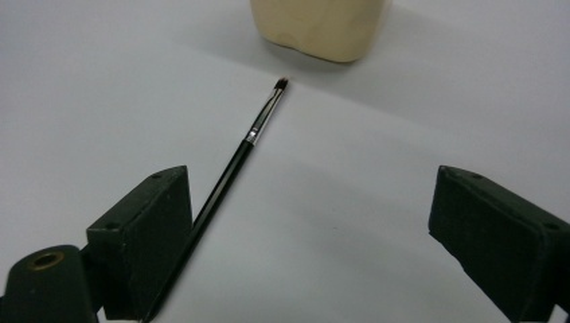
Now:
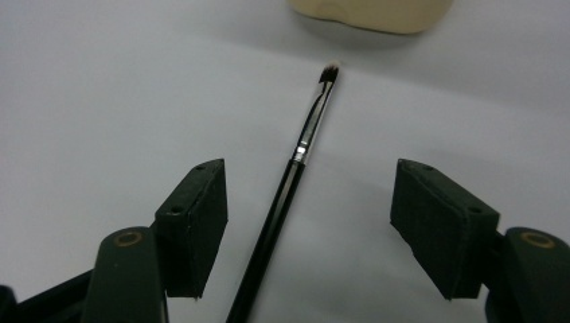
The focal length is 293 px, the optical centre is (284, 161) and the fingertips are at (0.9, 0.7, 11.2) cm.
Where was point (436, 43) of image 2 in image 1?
[363, 72]
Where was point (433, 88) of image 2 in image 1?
[356, 102]
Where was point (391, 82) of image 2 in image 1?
[327, 95]
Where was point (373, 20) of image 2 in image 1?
[316, 50]
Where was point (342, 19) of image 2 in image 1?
[295, 47]
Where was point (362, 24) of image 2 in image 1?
[310, 52]
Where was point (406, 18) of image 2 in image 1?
[338, 50]
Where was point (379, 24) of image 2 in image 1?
[321, 53]
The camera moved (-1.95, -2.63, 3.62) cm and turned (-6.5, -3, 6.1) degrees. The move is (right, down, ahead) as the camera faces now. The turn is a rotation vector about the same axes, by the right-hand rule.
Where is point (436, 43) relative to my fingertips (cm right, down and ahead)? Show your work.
Match in image 1: (363, 72)
Lens distortion: small
Without the rotation = (363, 72) rotated by (6.5, 3, -6.1) degrees = (371, 23)
Shift in x = 371 - 436 = -65 px
Pixels from centre = 371 - 284 = 87 px
Depth = (focal length * move right - pixels from centre * move ahead) / shift = (293 * (-1.95) - 87 * 3.62) / (-65) = (-571.35 - 314.94) / (-65) = -886.29 / (-65) = 13.6 cm
Right of the camera = (x - centre x) * depth / focal length = (436 - 284) * 13.6 / 293 = 7.1 cm
Down from the camera = (y - centre y) * depth / focal length = (43 - 161) * 13.6 / 293 = -5.5 cm
From the fingertips = (right, down, depth) - fingertips = (7.1, -5.5, 13.6) - (0.9, 0.7, 11.2) = (6.2, -6.2, 2.4) cm
Between the fingers? no
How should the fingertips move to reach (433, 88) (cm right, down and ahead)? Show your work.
Match in image 1: (356, 102)
Lens distortion: small
Without the rotation = (356, 102) rotated by (6.5, 3, -6.1) degrees = (366, 57)
Shift in x = 366 - 433 = -67 px
Pixels from centre = 366 - 284 = 82 px
Depth = (focal length * move right - pixels from centre * move ahead) / shift = (293 * (-1.95) - 82 * 3.62) / (-67) = (-571.35 - 296.84) / (-67) = -868.19 / (-67) = 13.0 cm
Right of the camera = (x - centre x) * depth / focal length = (433 - 284) * 13.0 / 293 = 6.6 cm
Down from the camera = (y - centre y) * depth / focal length = (88 - 161) * 13.0 / 293 = -3.2 cm
From the fingertips = (right, down, depth) - fingertips = (6.6, -3.2, 13.0) - (0.9, 0.7, 11.2) = (5.7, -3.9, 1.8) cm
Between the fingers? no
